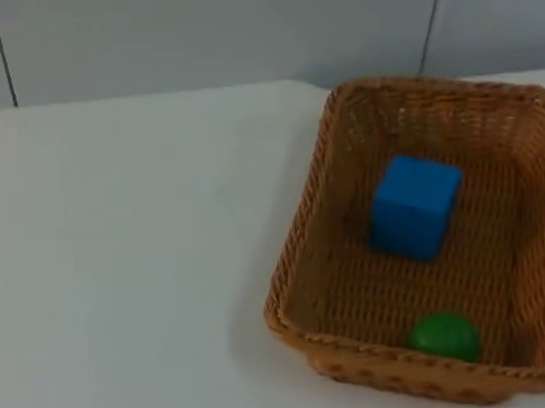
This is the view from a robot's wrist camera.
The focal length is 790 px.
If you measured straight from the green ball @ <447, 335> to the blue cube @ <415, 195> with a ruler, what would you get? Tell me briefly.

distance from the green ball @ <447, 335> to the blue cube @ <415, 195> is roughly 114 mm

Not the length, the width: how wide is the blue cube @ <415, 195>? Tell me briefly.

The width across the blue cube @ <415, 195> works out to 52 mm.

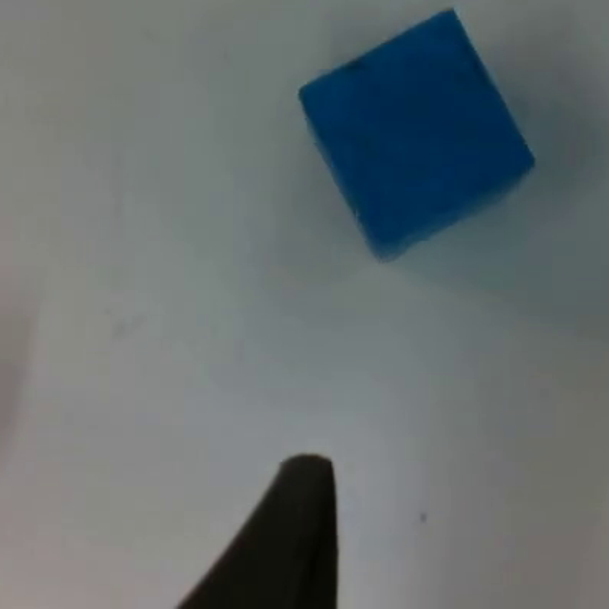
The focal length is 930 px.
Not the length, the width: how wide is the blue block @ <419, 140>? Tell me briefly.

The width across the blue block @ <419, 140> works out to 51 mm.

